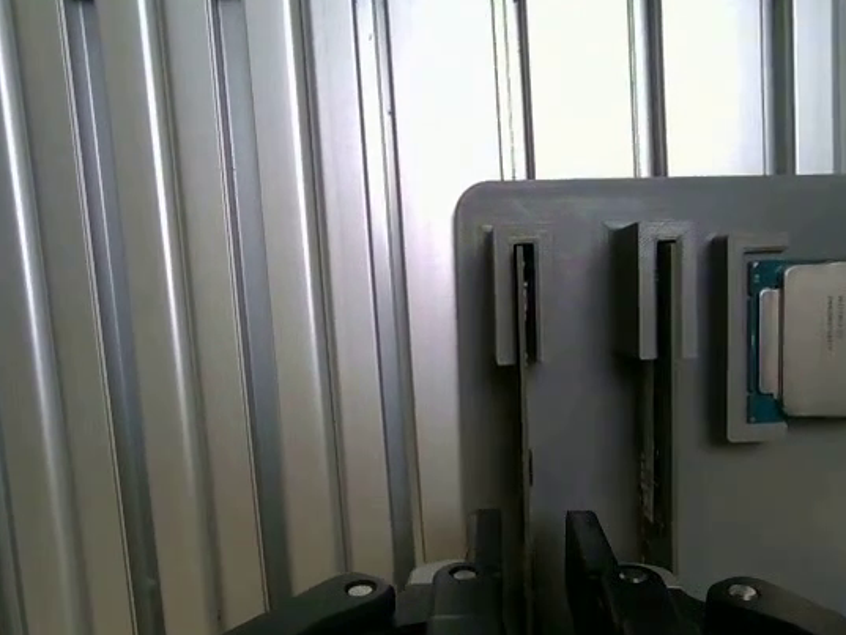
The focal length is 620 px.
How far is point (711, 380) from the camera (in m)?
0.182
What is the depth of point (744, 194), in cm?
18.0
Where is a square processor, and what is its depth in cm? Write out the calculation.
Position in the image: (840, 328)
Opposite edges: (840, 260), (840, 416)
Apparent size = 416 − 260 = 156 px
Actual size ≈ 4.3 cm
Distance from the camera = focal length × actual size ÷ apparent size = 620 × 4.3 ÷ 156 = 17.1 cm
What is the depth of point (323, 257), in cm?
18.5
